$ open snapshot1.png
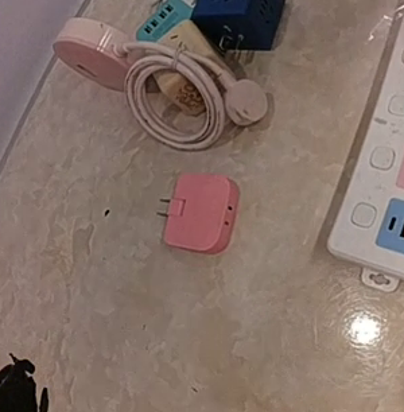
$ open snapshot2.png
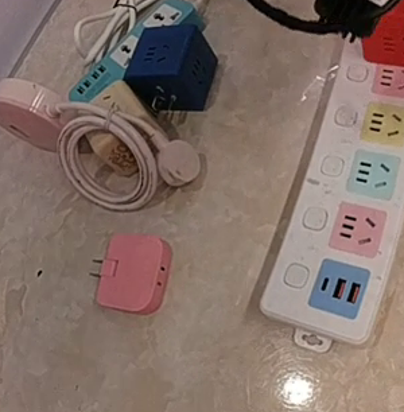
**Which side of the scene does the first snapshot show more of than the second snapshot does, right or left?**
left

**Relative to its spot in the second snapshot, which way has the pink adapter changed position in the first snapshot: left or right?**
right

